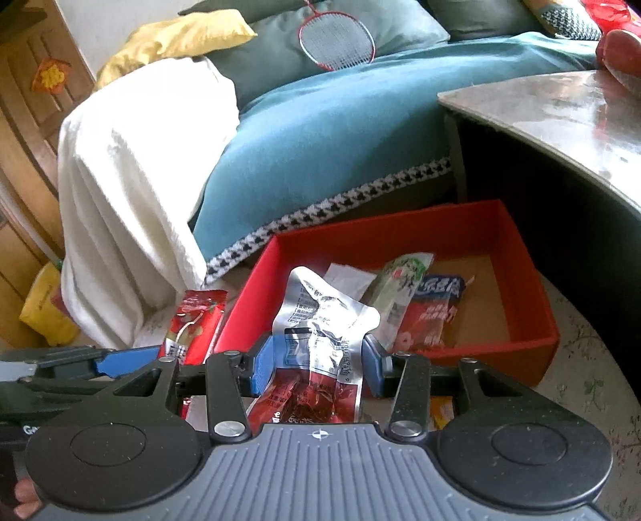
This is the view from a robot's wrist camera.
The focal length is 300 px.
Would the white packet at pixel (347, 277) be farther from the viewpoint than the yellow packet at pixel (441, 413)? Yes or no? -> Yes
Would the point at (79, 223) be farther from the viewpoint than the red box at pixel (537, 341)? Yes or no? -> Yes
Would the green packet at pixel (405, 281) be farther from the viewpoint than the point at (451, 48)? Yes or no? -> No
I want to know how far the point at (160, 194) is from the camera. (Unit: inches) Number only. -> 12.2
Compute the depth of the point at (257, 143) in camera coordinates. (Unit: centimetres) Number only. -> 37.3
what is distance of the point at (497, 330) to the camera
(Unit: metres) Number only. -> 0.243
